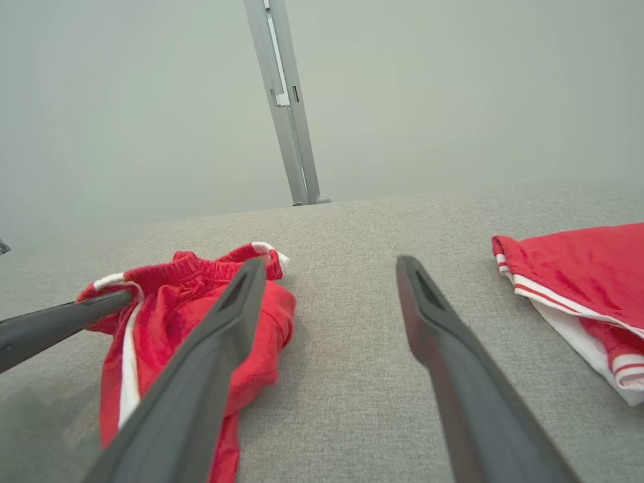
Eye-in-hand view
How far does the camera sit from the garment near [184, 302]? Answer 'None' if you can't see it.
Approximately 9.8in.
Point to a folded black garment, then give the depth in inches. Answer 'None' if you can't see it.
None
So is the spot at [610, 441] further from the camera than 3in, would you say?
Yes.
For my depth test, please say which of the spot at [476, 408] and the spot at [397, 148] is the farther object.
The spot at [397, 148].
